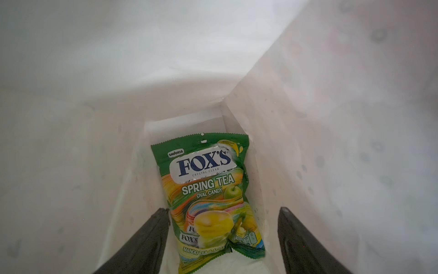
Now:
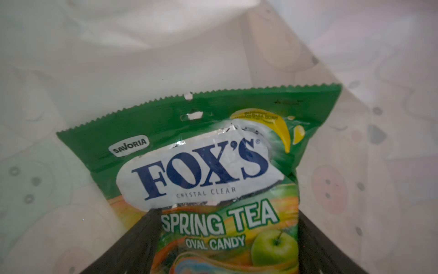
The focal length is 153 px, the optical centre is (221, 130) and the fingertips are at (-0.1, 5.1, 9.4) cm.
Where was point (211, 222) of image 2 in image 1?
[209, 183]
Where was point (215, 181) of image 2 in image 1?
[210, 166]
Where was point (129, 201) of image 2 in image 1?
[172, 176]
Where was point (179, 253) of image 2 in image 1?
[192, 202]
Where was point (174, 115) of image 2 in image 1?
[195, 141]
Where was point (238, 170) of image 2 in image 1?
[219, 161]
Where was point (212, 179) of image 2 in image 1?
[209, 166]
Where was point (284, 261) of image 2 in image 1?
[235, 196]
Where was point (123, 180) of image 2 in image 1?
[172, 166]
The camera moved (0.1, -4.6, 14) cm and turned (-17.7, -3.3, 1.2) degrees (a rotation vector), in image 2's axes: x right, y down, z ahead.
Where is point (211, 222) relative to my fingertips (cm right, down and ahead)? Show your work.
In image 1: (209, 183)
Lens distortion: small
With the camera's turn undone = (209, 183) rotated by (17.7, 3.3, -1.2) degrees = (219, 134)
Shift in y = 134 − 222 = -88 px
Pixels from centre = 134 − 130 = 4 px
Depth = (focal length × move down − pixels from centre × move ahead) / shift = (153 × (-4.6) − 4 × 14) / (-88) = (-703.8 − 56) / (-88) = -759.8 / (-88) = 8.6 cm
Right of the camera ≈ -0.5 cm
Down from the camera ≈ 4.9 cm
From the fingertips = (right, down, depth) − fingertips = (-0.5, 4.9, 8.6) − (-0.1, 5.1, 9.4) = (-0.4, -0.2, -0.8) cm
Between the fingers? yes
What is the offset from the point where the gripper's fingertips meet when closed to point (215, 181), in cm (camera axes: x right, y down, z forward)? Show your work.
In image 1: (210, 166)
Lens distortion: small
With the camera's turn undone = (210, 166) rotated by (17.7, 3.3, -1.2) degrees = (219, 118)
Shift in y = 118 − 181 = -63 px
Pixels from centre = 118 − 130 = -12 px
Depth = (focal length × move down − pixels from centre × move ahead) / shift = (153 × (-4.6) − (-12) × 14) / (-63) = (-703.8 − (-168)) / (-63) = -535.8 / (-63) = 8.5 cm
Right of the camera ≈ -0.4 cm
Down from the camera ≈ 2.7 cm
From the fingertips = (right, down, depth) − fingertips = (-0.4, 2.7, 8.5) − (-0.1, 5.1, 9.4) = (-0.3, -2.4, -0.9) cm
Between the fingers? no
